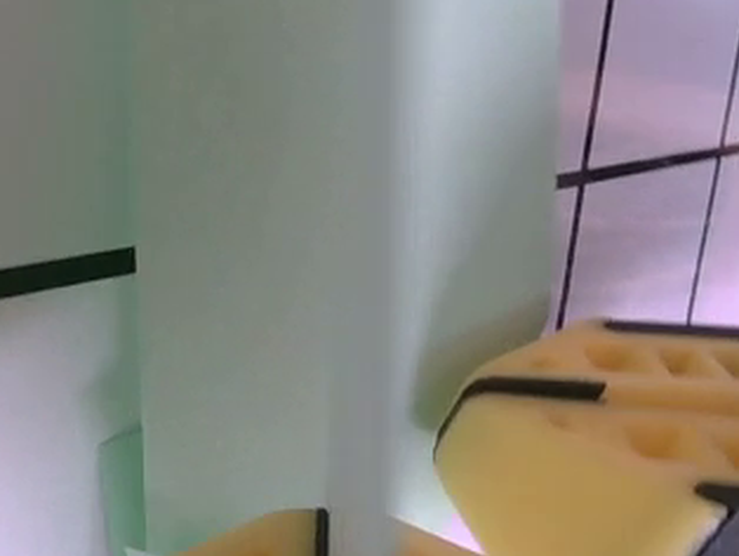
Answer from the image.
which one closer to camera, the spot at (707, 76) or the spot at (481, 441)?
Answer:
the spot at (481, 441)
which one closer to camera, the spot at (707, 429) or the spot at (641, 121)?
Answer:
the spot at (707, 429)
which one closer to camera, the spot at (170, 437) or the spot at (535, 389)?
Answer:
the spot at (170, 437)
